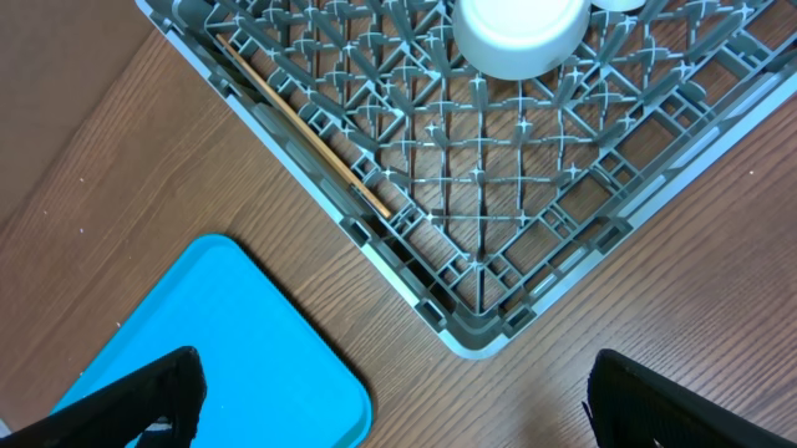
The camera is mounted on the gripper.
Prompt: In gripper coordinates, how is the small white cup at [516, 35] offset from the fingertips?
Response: Move the gripper 93 mm right, 74 mm up and 276 mm forward.

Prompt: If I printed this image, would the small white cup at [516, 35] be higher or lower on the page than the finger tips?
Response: In the image, the small white cup at [516, 35] appears higher than the finger tips.

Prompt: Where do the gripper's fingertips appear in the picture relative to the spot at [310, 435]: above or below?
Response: The gripper's fingertips appear above the spot at [310, 435] in the picture.

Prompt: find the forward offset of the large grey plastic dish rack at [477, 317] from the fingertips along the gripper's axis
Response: Close to 246 mm.

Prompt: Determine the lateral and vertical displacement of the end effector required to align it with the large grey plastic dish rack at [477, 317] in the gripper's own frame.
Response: Aligning the claw with the large grey plastic dish rack at [477, 317] in the end effector's frame takes 78 mm right and 175 mm down.

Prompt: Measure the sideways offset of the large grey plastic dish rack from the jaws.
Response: I'd say 78 mm right.

